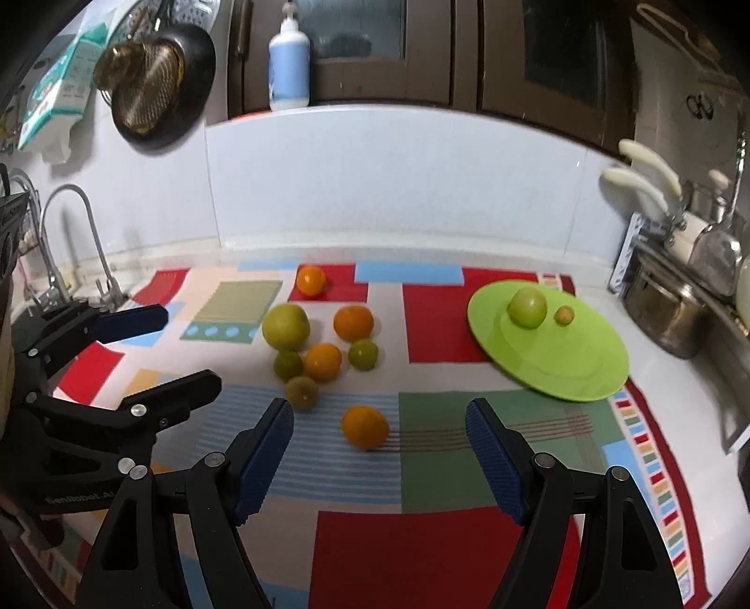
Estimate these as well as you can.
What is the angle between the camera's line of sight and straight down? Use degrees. 56 deg.
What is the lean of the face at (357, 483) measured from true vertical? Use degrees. 90 deg.
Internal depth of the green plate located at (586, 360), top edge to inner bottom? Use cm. 1.5 centimeters.
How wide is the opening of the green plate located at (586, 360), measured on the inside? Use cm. 19.5 centimeters.
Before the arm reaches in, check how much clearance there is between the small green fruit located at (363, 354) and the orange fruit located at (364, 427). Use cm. 5.9 centimeters.
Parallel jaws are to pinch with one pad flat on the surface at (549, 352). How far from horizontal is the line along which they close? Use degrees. 89 deg.
